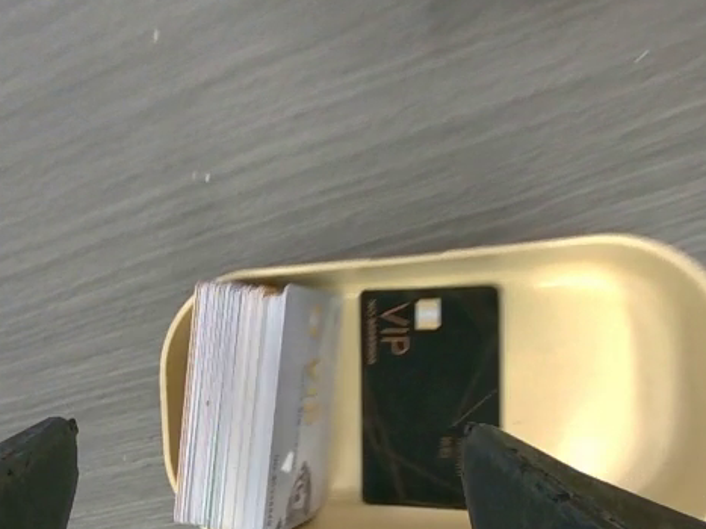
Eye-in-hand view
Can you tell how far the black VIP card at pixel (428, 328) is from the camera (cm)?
Roughly 25.5 cm.
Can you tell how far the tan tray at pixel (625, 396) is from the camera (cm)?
Roughly 23.4 cm.
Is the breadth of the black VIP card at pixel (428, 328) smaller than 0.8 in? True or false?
False
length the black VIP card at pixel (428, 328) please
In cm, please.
I make the black VIP card at pixel (428, 328) about 8.5 cm.
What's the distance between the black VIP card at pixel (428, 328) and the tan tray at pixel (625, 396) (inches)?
2.9 in or so.
